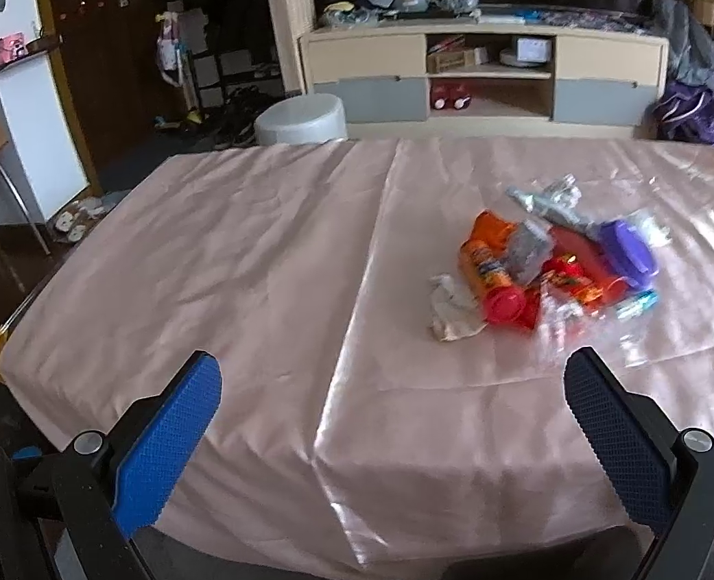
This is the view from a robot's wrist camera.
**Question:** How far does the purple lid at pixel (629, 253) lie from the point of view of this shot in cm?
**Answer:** About 29.7 cm.

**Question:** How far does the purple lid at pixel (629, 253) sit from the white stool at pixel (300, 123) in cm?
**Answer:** About 113.9 cm.

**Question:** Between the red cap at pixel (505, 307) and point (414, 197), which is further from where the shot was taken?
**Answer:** Point (414, 197).

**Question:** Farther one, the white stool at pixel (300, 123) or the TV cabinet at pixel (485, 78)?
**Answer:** The TV cabinet.

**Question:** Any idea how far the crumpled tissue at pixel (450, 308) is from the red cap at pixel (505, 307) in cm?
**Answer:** About 5.1 cm.

